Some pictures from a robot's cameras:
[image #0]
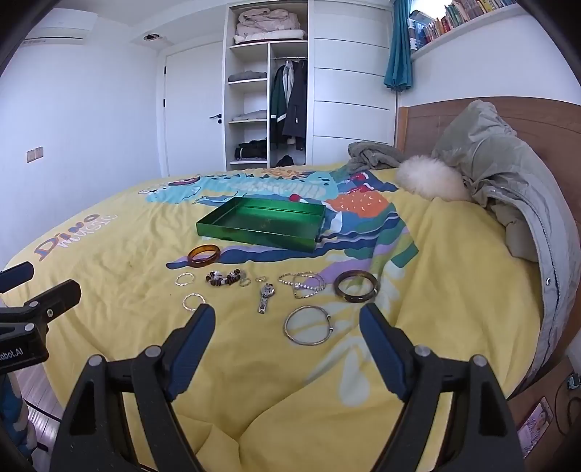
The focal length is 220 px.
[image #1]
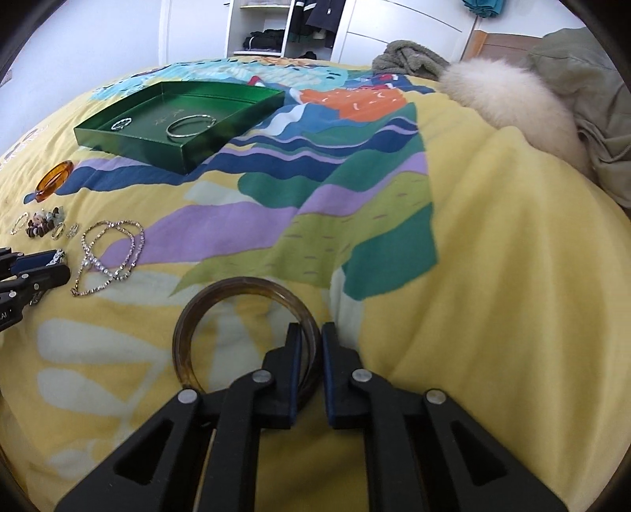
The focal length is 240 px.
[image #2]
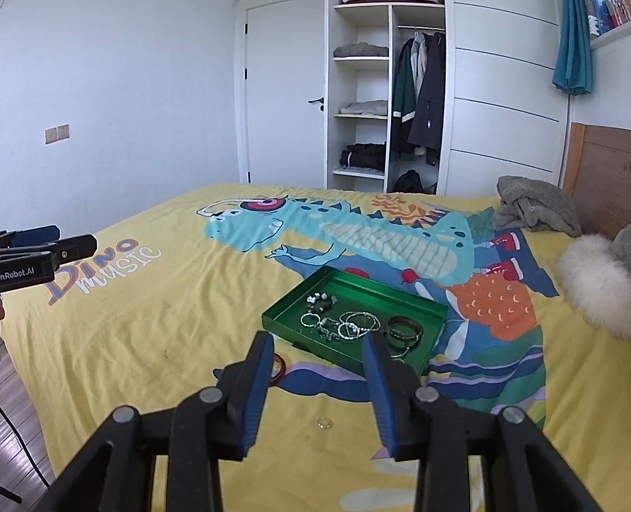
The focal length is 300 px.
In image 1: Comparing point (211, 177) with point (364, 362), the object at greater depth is point (211, 177).
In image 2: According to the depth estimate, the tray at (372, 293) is 64.3 centimeters from the camera.
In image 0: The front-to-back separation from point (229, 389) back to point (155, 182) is 100.2 centimeters.
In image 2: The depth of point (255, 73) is 231.3 centimeters.
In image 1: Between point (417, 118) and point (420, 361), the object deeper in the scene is point (417, 118).
